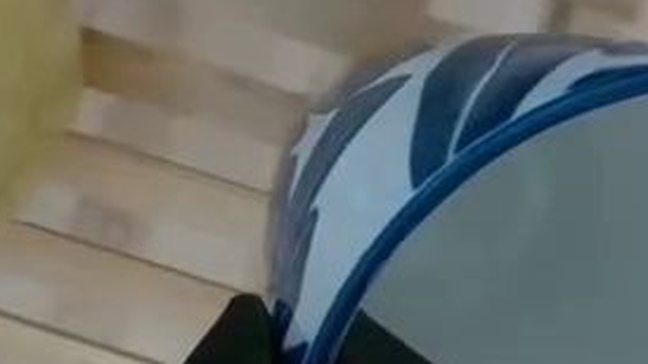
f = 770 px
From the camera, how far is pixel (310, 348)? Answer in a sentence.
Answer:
Pixel (310, 348) appears at a camera distance of 8.5 centimeters.
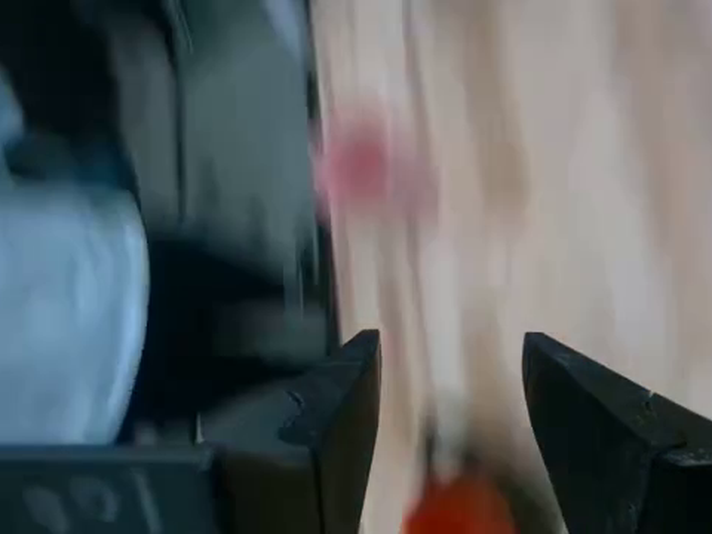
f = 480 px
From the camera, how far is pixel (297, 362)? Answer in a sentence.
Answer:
Pixel (297, 362) appears at a camera distance of 55.1 centimeters.
